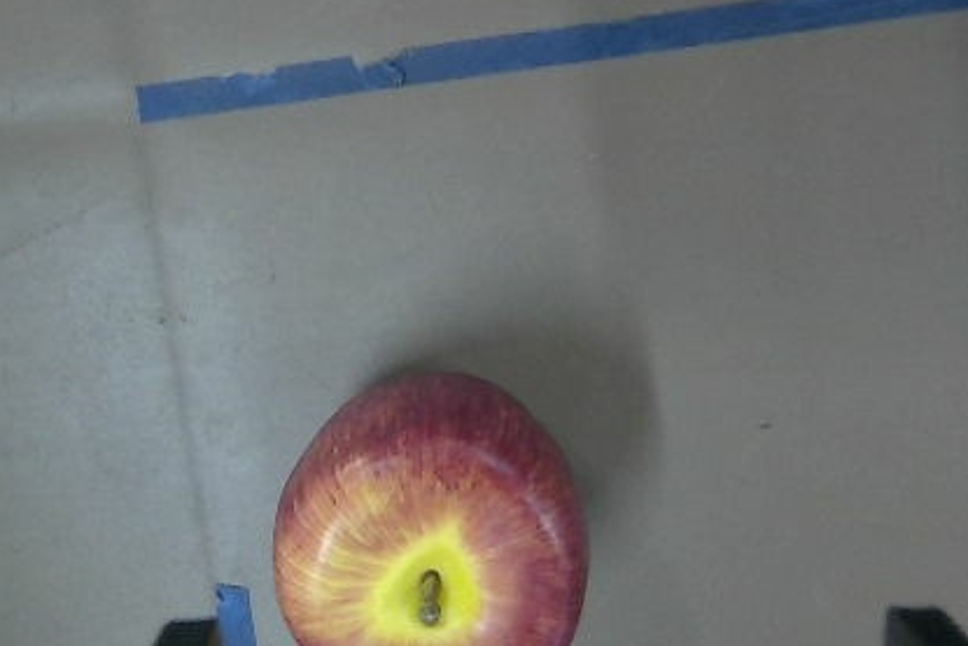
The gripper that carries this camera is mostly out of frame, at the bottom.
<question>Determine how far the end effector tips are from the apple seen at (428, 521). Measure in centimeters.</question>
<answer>Right now, the apple seen at (428, 521) is 8.2cm from the gripper tips.</answer>
